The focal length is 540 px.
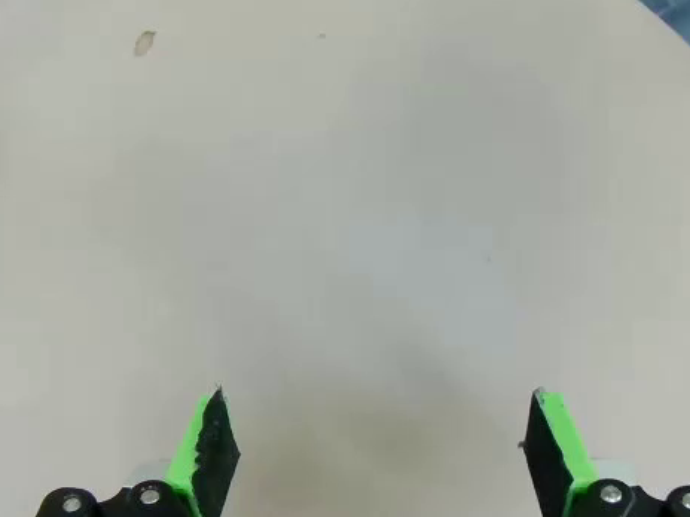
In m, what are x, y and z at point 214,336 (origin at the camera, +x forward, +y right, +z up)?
(0.246, -0.061, -0.037)

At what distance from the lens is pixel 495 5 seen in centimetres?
28.7

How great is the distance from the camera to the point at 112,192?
251 mm

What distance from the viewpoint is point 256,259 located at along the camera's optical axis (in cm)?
25.3

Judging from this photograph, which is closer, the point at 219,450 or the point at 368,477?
the point at 219,450

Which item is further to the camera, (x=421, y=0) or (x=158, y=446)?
(x=421, y=0)

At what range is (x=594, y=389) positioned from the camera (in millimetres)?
257

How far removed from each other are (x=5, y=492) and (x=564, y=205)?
0.335m

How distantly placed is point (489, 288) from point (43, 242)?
227 millimetres

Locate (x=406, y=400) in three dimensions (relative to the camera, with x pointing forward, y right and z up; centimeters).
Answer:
(24.9, 2.9, -6.8)

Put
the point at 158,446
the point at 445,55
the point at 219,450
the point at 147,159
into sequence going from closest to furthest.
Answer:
the point at 219,450 → the point at 158,446 → the point at 147,159 → the point at 445,55

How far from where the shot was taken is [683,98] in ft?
0.956

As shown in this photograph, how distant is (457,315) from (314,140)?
112mm

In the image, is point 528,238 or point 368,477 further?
point 528,238

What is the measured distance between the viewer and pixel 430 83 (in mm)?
275

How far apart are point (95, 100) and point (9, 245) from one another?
0.089 meters

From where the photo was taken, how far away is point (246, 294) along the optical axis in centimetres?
25.0

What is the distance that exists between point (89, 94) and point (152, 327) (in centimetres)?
12.9

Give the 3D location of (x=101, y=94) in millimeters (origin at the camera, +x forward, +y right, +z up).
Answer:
(259, -131, 87)

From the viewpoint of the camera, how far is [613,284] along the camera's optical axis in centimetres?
26.7

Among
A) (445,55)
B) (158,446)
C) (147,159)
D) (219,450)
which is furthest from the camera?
(445,55)

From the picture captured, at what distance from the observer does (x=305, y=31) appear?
0.274 metres

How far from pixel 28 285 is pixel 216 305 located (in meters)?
0.100
